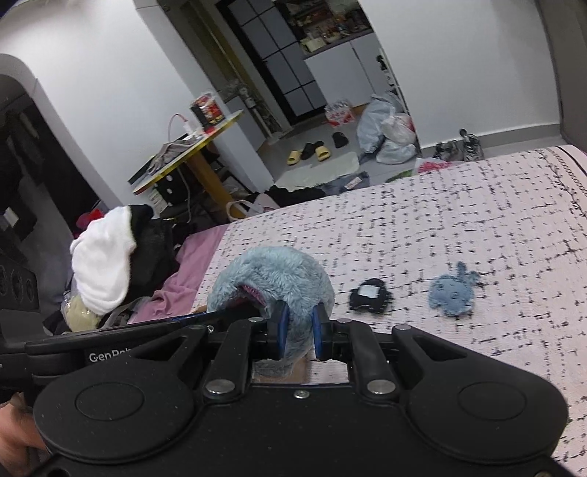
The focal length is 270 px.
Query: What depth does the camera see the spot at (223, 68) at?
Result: 106.0 in
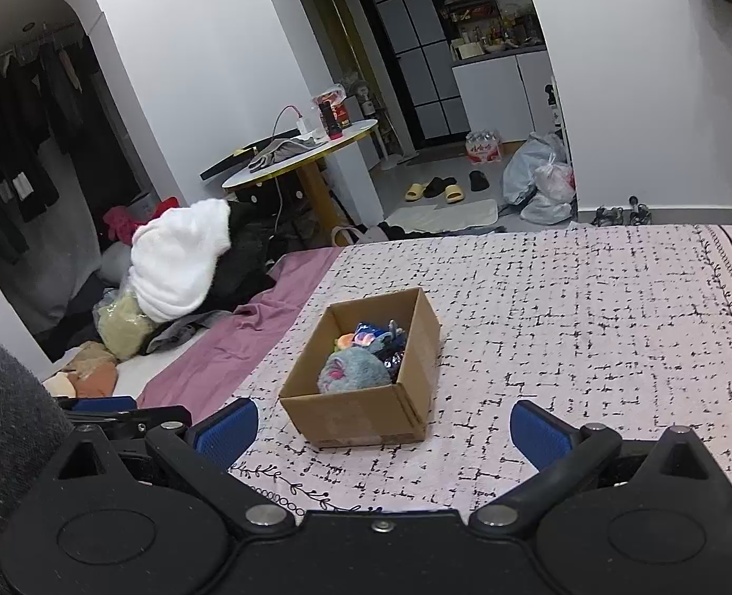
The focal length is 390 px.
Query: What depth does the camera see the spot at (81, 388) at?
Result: 33.3 in
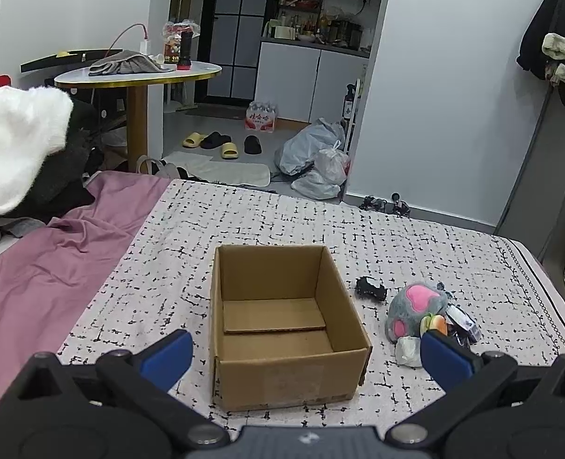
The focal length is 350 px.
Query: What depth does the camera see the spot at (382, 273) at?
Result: 24.3 in
